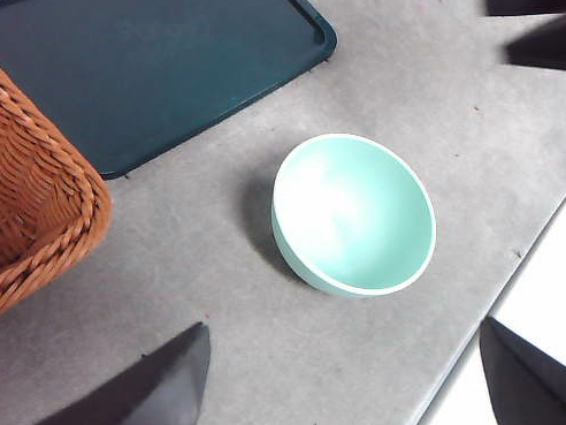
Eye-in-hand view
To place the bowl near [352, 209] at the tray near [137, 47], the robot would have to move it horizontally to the left in the image.
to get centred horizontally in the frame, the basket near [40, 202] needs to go right.
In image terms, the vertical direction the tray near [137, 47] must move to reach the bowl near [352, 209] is down.
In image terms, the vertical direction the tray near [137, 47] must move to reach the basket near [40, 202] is down.
